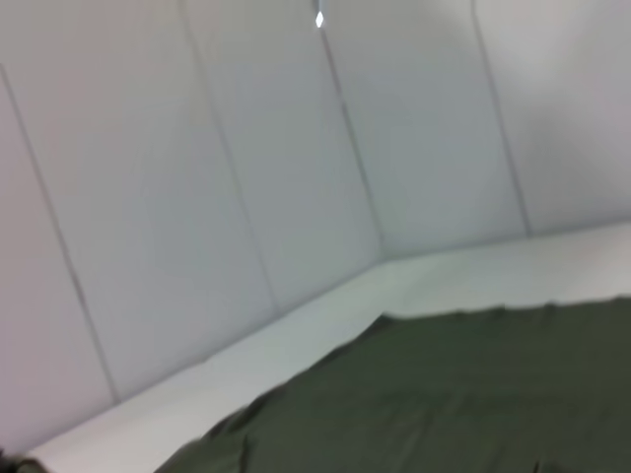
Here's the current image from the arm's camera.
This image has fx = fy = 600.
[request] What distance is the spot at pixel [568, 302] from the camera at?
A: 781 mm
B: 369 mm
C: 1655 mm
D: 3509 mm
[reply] A: 781 mm
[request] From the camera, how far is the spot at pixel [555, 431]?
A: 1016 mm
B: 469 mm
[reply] B: 469 mm
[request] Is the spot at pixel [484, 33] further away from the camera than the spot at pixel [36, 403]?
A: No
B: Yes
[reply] B: Yes
